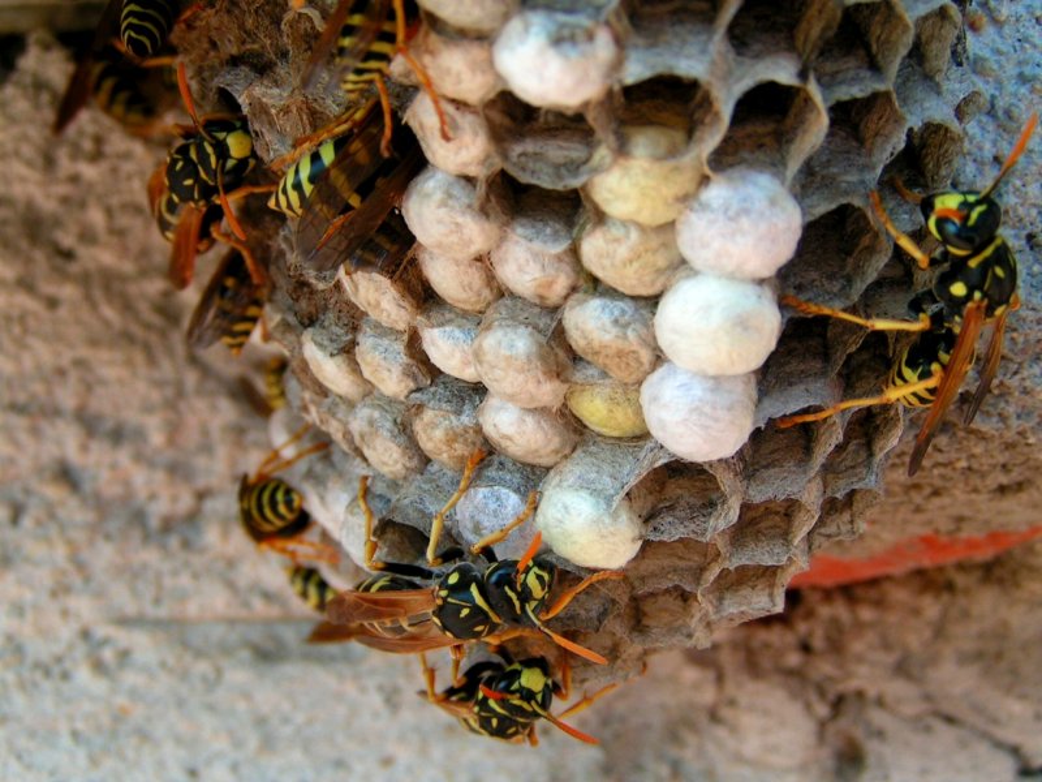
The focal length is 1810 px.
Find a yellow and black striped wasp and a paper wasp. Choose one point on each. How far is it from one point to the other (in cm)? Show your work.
Yellow and black striped wasp: at (457, 598), depth ≈ 8.3 cm
Paper wasp: at (944, 304), depth ≈ 7.7 cm
Gap across the image ≈ 2.5 cm
Depth gap = 8.3 − 7.7 = 0.6 cm
Distance = √(gap across the image² + depth gap²) = √(2.5² + 0.6²) = 2.6 cm
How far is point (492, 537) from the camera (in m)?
0.082
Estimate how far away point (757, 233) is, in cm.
6.9
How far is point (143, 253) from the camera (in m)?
0.108
